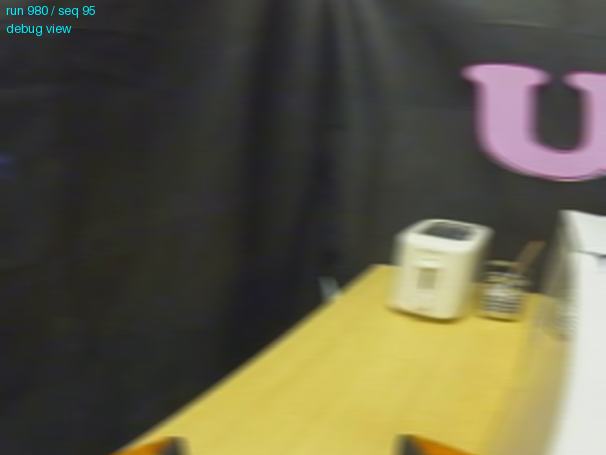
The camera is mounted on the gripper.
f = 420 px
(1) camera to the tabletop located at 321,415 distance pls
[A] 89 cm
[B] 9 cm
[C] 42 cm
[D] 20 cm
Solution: C
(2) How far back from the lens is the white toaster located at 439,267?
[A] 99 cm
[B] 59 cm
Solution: B
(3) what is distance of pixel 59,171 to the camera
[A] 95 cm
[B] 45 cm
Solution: B
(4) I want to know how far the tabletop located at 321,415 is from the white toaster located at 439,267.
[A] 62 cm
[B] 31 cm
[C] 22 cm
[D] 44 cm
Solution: B
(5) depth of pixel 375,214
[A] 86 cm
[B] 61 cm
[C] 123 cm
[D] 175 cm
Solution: A
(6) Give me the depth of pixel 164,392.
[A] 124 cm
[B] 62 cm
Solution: B
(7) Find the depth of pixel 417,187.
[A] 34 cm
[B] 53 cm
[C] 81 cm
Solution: C
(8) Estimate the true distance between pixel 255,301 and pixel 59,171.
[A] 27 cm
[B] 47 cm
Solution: B
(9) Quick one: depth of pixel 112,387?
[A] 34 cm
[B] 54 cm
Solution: B
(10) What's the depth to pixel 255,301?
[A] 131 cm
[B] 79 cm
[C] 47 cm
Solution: B
